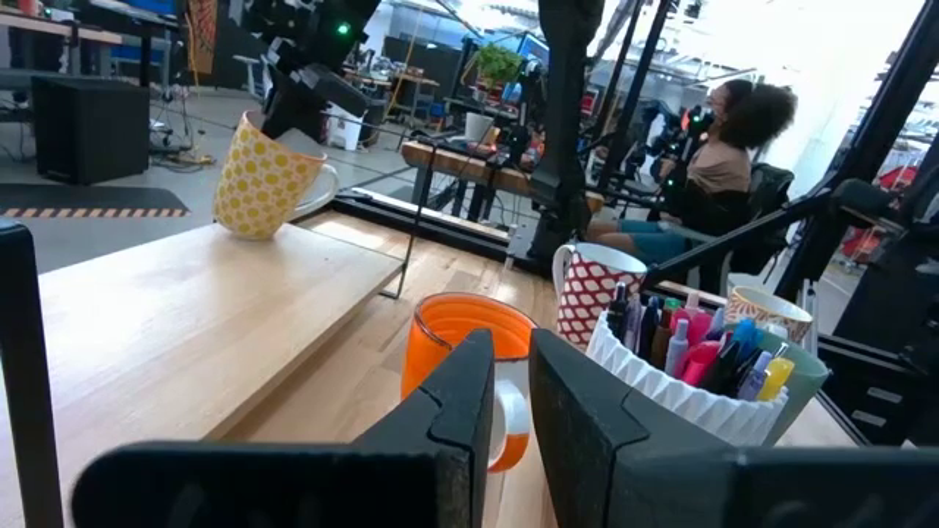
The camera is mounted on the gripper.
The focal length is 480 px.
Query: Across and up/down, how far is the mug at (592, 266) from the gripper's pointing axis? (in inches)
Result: Go 4.7 inches to the right and 4.8 inches down.
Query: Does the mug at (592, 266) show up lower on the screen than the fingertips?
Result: No.
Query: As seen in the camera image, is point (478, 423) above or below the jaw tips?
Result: In the camera image, point (478, 423) is below the jaw tips.
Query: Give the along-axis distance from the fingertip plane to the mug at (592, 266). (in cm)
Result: It's 39.7 centimetres.
